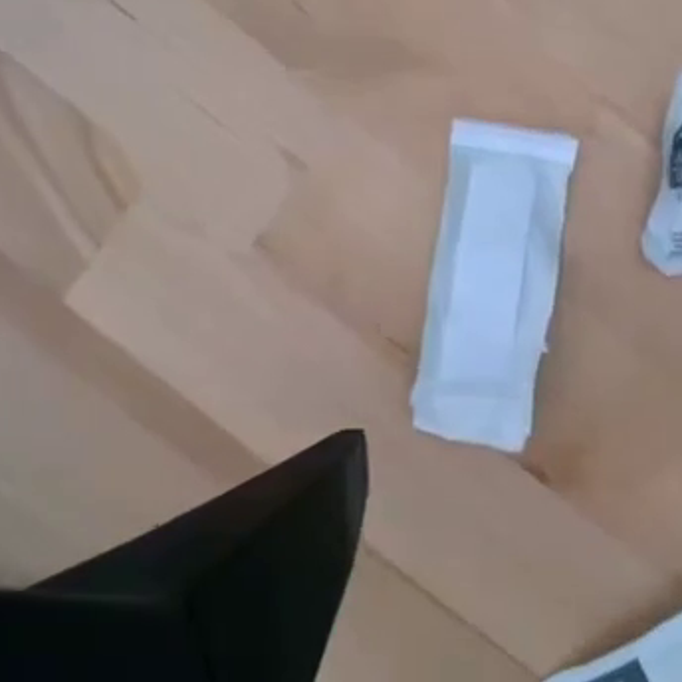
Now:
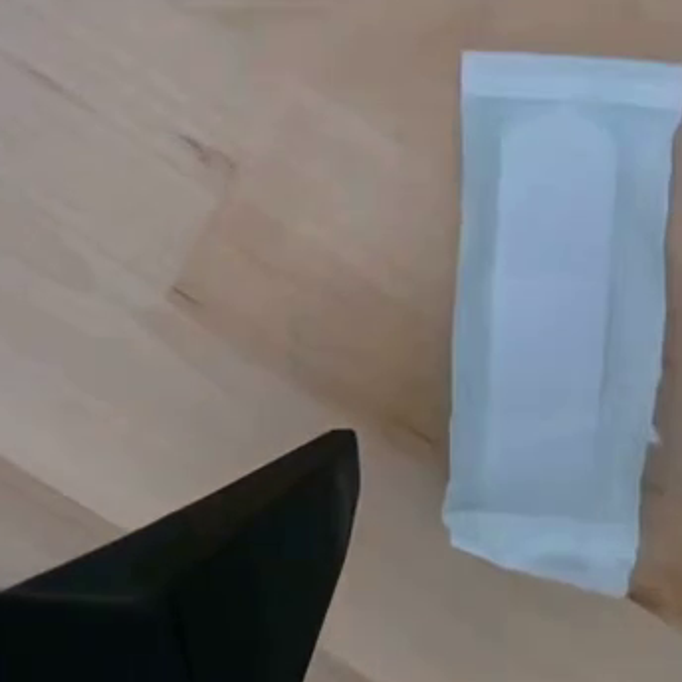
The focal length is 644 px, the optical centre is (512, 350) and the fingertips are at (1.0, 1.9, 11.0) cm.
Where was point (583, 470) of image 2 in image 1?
[500, 368]
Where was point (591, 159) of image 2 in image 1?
[522, 188]
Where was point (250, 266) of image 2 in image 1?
[308, 230]
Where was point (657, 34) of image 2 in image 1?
[563, 122]
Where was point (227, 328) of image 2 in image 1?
[287, 269]
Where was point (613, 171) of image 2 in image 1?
[533, 196]
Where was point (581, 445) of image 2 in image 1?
[501, 353]
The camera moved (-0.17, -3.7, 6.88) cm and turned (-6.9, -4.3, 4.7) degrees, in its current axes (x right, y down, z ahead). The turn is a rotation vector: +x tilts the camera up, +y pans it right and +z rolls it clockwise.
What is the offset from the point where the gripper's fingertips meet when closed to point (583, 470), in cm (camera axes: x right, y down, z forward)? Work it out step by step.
In image 1: (500, 368)
Lens distortion: small
Without the rotation = (500, 368) rotated by (6.9, 4.3, -4.7) degrees = (547, 289)
Shift in y = 289 - 470 = -181 px
Pixels from centre = 289 - 350 = -61 px
Depth = (focal length * move down - pixels from centre * move ahead) / shift = (644 * (-3.7) - (-61) * 6.88) / (-181) = (-2382.8 - (-419.68)) / (-181) = -1963.12 / (-181) = 10.8 cm
Right of the camera = (x - centre x) * depth / focal length = (583 - 512) * 10.8 / 644 = 1.2 cm
Down from the camera = (y - centre y) * depth / focal length = (470 - 350) * 10.8 / 644 = 2.0 cm
Offset = (right, down, depth) - fingertips = (1.2, 2.0, 10.8) - (1.0, 1.9, 11.0) = (0.2, 0.1, -0.2) cm
Between the fingers? yes
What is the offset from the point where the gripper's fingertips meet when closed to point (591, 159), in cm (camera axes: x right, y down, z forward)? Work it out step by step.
In image 1: (522, 188)
Lens distortion: small
Without the rotation = (522, 188) rotated by (6.9, 4.3, -4.7) degrees = (555, 100)
Shift in y = 100 - 159 = -59 px
Pixels from centre = 100 - 350 = -250 px
Depth = (focal length * move down - pixels from centre * move ahead) / shift = (644 * (-3.7) - (-250) * 6.88) / (-59) = (-2382.8 - (-1720)) / (-59) = -662.8 / (-59) = 11.2 cm
Right of the camera = (x - centre x) * depth / focal length = (591 - 512) * 11.2 / 644 = 1.4 cm
Down from the camera = (y - centre y) * depth / focal length = (159 - 350) * 11.2 / 644 = -3.3 cm
Offset = (right, down, depth) - fingertips = (1.4, -3.3, 11.2) - (1.0, 1.9, 11.0) = (0.4, -5.2, 0.2) cm
Between the fingers? no
